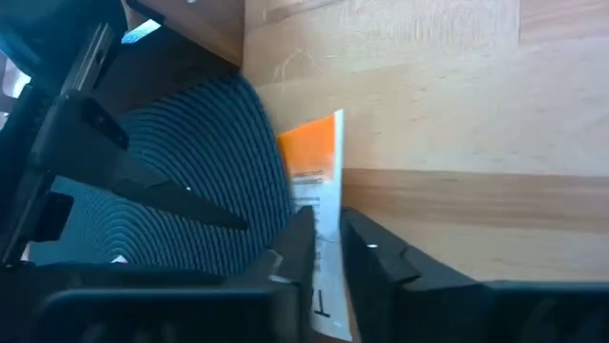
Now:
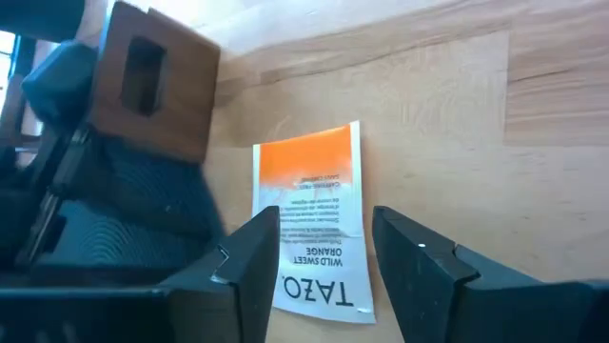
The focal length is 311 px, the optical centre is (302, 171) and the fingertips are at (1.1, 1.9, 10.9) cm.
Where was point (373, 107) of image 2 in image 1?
[385, 28]
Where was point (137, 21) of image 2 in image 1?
out of view
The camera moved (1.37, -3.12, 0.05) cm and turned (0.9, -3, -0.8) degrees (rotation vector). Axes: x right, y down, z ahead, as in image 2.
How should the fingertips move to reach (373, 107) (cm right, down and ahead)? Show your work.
Match in image 1: (385, 28)
Lens distortion: small
Without the rotation = (385, 28) rotated by (-0.9, 3, 0.8) degrees = (404, 33)
Disparity in y = 33 - 107 = -74 px
Pixels from centre = 33 - 171 = -138 px
Depth = (focal length · move down - pixels from centre · move ahead) / disparity = (311 · (-3.12) - (-138) · 0.05) / (-74) = (-970.32 - (-6.9)) / (-74) = -963.42 / (-74) = 13.0 cm
Right of the camera = (x - centre x) · depth / focal length = (373 - 302) · 13.0 / 311 = 3.0 cm
Down from the camera = (y - centre y) · depth / focal length = (107 - 171) · 13.0 / 311 = -2.7 cm
From the fingertips = (right, down, depth) - fingertips = (3.0, -2.7, 13.0) - (1.1, 1.9, 10.9) = (1.9, -4.6, 2.1) cm
Is that point where the fingertips would close? no
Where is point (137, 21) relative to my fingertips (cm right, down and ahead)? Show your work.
Match in image 1: out of view, so can't triangulate
Depth by eye ≈ 16.7 cm
Right of the camera = (x - centre x) · depth / focal length = (137 - 302) · 16.7 / 311 = -8.9 cm
Down from the camera = (y - centre y) · depth / focal length = (21 - 171) · 16.7 / 311 = -8.1 cm
From the fingertips = (right, down, depth) - fingertips = (-8.9, -8.1, 16.7) - (1.1, 1.9, 10.9) = (-10.0, -10.0, 5.8) cm
Is that point where the fingertips would close? no
